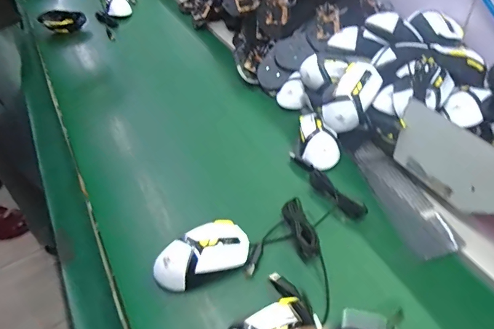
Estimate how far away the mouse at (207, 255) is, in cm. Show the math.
Edge pixels: (152, 274), (247, 234)
Real size ≈ 13.2 cm
Apparent size = √((247 - 152)² + (274 - 234)²) = 103 px
Focal length ≈ 380 px
Depth = focal length × real size / apparent size = 380 × 13.2 / 103 = 48.7 cm
